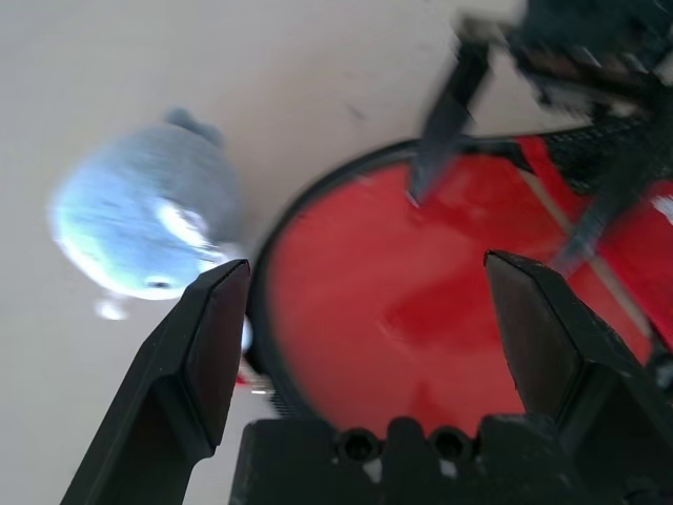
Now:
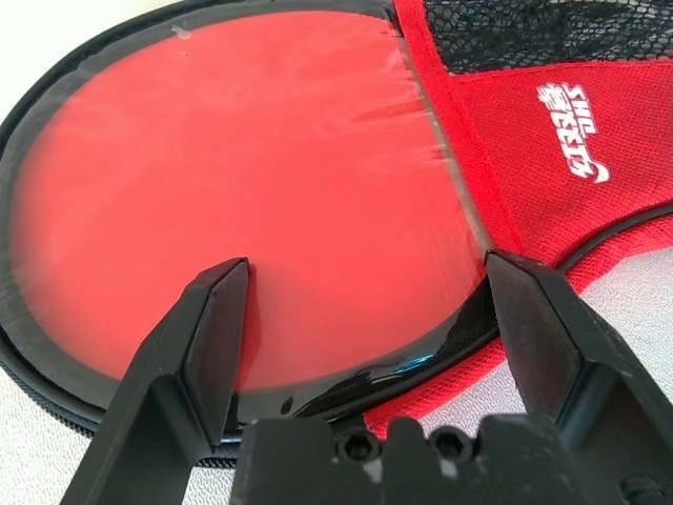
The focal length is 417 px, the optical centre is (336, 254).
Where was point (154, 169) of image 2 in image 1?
[351, 232]
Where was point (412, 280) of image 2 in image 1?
hidden
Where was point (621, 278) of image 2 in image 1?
out of view
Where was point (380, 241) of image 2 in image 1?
hidden
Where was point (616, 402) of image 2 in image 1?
on the gripper
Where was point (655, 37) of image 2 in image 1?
out of view
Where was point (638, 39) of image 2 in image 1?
out of view
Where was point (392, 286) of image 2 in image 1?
hidden
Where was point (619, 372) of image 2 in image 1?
on the gripper
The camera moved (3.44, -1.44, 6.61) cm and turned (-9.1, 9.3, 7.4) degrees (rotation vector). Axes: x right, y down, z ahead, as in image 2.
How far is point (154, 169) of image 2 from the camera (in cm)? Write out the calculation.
Same point in image 1: (351, 232)
Lens distortion: small
Corrected for the turn = (351, 232) rotated by (9.1, -9.3, -7.4) degrees = (275, 167)
Shift in x = 275 - 154 = 121 px
Pixels from centre = 275 - 336 = -61 px
Depth = (focal length * move right - pixels from centre * move ahead) / shift = (417 * 3.44 - (-61) * 6.61) / 121 = (1434.48 - (-403.21)) / 121 = 1837.69 / 121 = 15.2 cm
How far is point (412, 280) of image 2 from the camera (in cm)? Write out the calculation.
Same point in image 1: hidden, so can't triangulate
Depth by eye ≈ 12.7 cm
